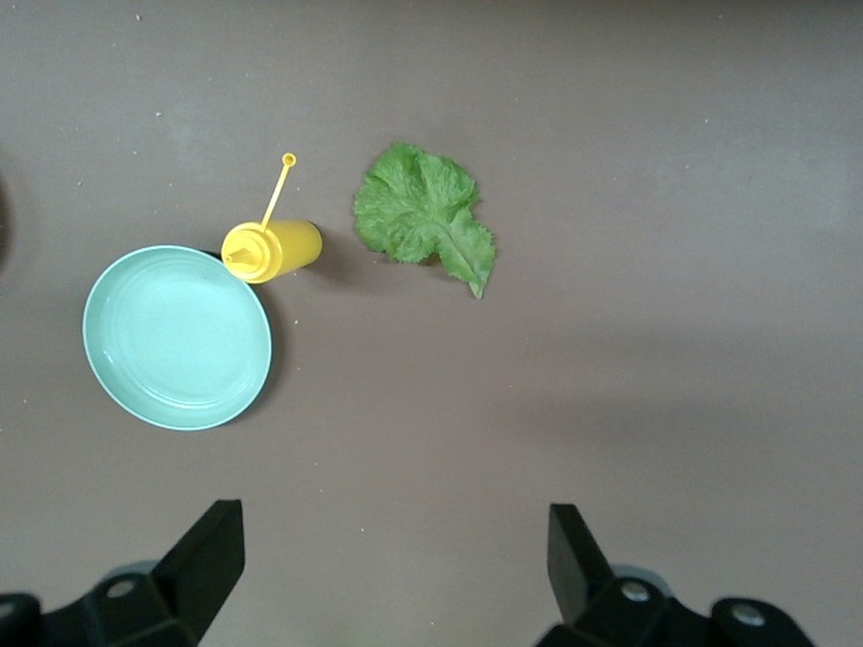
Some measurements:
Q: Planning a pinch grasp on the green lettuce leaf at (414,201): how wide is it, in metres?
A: The green lettuce leaf at (414,201) measures 0.14 metres across.
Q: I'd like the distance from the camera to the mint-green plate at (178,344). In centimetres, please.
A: The z-distance from the camera to the mint-green plate at (178,344) is 56 centimetres.
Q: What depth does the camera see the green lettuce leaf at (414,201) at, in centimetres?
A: The green lettuce leaf at (414,201) lies at roughly 52 centimetres from the camera.
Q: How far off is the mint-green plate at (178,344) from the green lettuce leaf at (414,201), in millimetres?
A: The Euclidean distance from the green lettuce leaf at (414,201) to the mint-green plate at (178,344) measures 297 millimetres.
